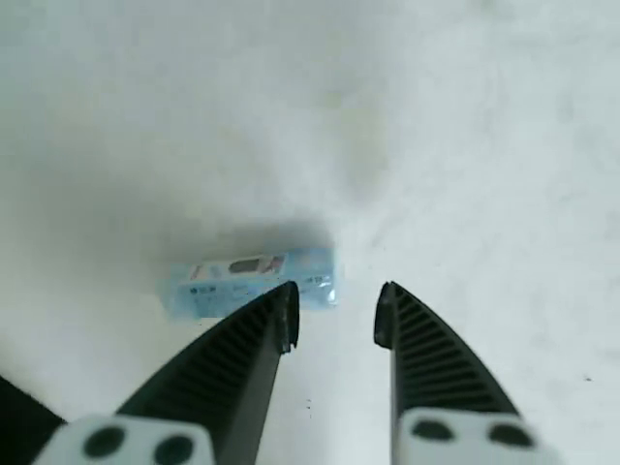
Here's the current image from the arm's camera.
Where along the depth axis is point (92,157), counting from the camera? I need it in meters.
approx. 0.139 m
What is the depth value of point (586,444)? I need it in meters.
approx. 0.194 m
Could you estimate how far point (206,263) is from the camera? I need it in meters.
approx. 0.156 m
